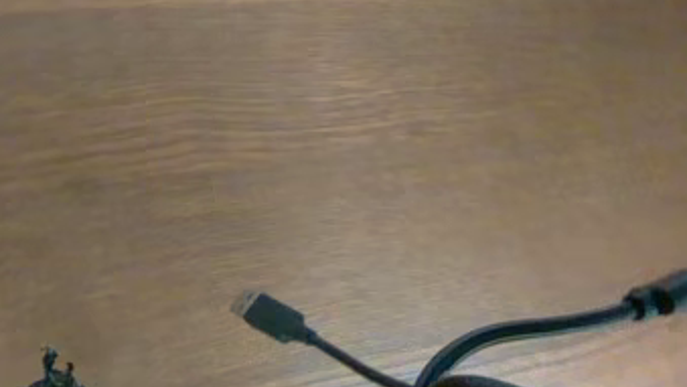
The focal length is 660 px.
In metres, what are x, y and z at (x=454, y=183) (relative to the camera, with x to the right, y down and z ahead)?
(0.074, -0.007, 0.457)

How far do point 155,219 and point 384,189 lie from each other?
0.15 metres

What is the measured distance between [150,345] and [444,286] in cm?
19.0

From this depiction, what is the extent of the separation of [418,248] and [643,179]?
220 millimetres

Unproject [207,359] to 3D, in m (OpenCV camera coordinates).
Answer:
(-0.074, 0.090, 0.354)

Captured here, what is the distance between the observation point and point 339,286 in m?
0.40

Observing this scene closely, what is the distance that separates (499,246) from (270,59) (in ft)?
0.65

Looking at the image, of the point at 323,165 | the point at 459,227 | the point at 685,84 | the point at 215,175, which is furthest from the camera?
the point at 685,84

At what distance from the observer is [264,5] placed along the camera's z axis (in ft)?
1.40

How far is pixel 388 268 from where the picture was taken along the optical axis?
41.8cm

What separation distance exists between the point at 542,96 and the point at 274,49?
21.6 cm

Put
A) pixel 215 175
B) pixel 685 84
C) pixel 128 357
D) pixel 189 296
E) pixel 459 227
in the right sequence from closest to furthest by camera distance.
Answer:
1. pixel 128 357
2. pixel 189 296
3. pixel 215 175
4. pixel 459 227
5. pixel 685 84

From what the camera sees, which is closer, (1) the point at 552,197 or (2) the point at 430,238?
(2) the point at 430,238

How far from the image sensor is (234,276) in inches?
14.63

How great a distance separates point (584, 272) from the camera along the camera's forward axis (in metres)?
0.49

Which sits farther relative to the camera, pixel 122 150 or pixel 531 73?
pixel 531 73

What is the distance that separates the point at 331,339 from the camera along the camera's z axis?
38.9 centimetres

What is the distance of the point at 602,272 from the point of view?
49.5 cm

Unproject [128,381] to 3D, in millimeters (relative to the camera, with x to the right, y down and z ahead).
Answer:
(-111, 98, 333)

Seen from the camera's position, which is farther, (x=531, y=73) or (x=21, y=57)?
(x=531, y=73)

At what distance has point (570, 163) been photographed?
51.0cm

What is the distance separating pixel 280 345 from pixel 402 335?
0.261 feet

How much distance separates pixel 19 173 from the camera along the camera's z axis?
333mm
